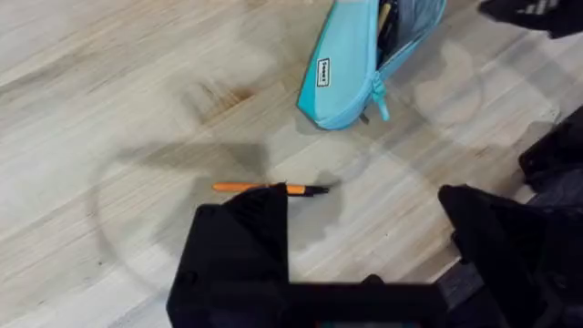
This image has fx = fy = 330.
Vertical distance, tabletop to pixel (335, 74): 5.8 centimeters
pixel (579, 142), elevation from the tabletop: 3.3 centimeters
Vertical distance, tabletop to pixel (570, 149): 2.7 centimeters
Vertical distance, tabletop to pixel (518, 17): 19.0 centimeters
